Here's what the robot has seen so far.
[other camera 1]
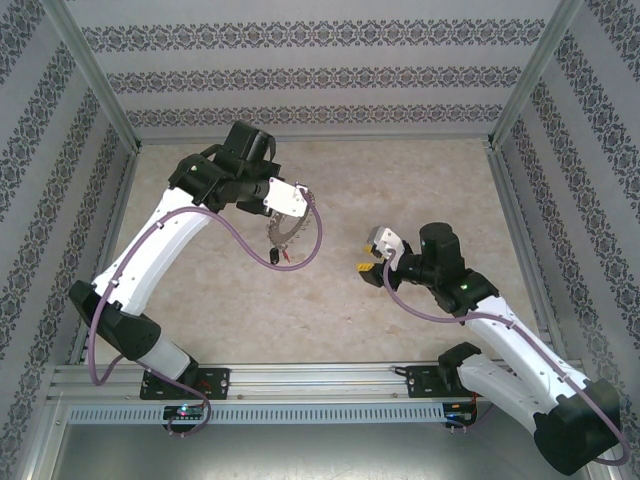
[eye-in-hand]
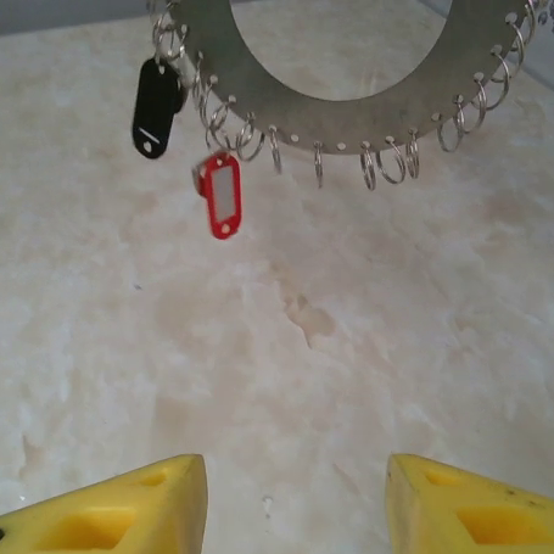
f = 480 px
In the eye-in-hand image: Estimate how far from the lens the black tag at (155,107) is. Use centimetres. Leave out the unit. 22.3
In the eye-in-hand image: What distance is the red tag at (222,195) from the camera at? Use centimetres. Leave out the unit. 24.8
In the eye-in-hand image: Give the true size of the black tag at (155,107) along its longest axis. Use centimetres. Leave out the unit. 4.6
